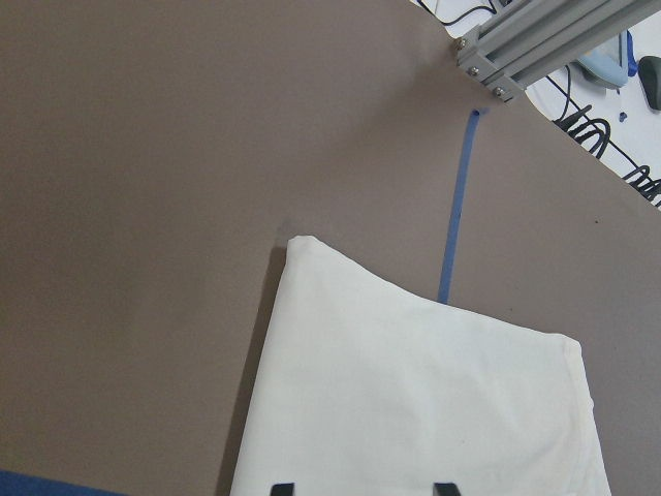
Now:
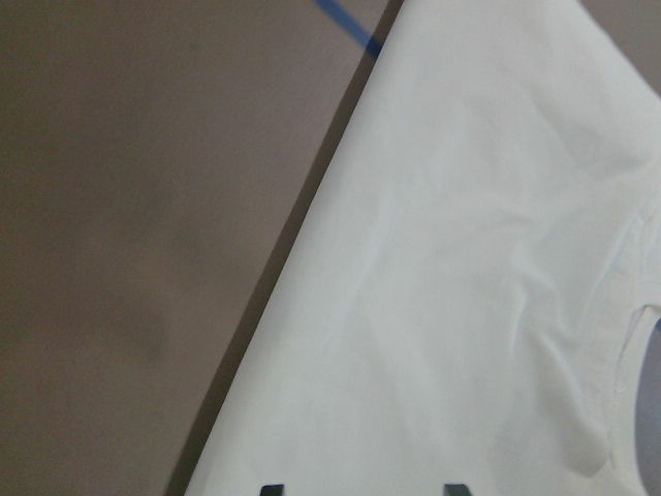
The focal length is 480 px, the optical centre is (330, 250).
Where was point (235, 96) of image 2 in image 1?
out of view
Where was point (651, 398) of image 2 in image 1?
out of view
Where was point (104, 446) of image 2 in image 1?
out of view
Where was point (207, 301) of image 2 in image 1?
out of view
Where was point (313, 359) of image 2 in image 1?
out of view
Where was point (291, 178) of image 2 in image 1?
out of view
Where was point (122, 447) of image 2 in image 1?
out of view
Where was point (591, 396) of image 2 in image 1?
out of view
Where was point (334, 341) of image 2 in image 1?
out of view
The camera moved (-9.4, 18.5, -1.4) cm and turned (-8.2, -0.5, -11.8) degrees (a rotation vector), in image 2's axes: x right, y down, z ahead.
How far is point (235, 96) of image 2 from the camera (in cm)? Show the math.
In image 1: out of view, so can't triangulate
Depth: about 22.8 cm
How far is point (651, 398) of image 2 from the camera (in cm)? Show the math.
In image 1: out of view, so can't triangulate
Depth: about 45.0 cm
